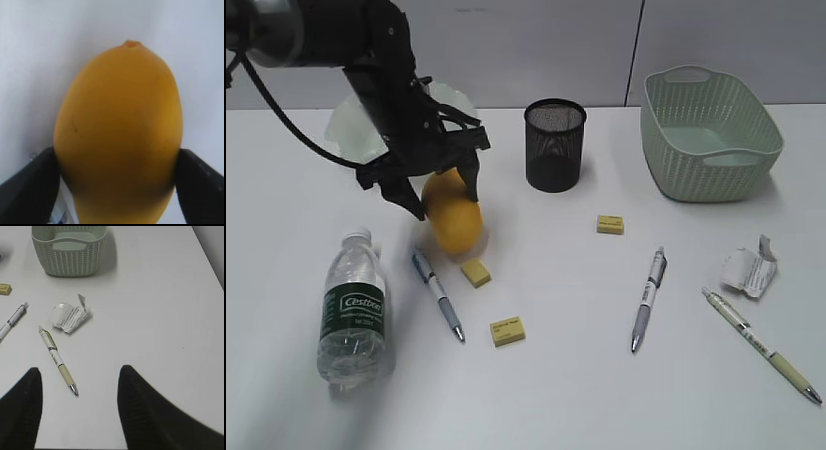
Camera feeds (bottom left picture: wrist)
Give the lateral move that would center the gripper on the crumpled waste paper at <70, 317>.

Roughly 1.4cm left for the crumpled waste paper at <70, 317>.

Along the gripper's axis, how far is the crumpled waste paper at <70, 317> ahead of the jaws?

Around 30.1cm forward.

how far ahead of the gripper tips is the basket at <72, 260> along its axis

Roughly 39.6cm ahead of the tips.

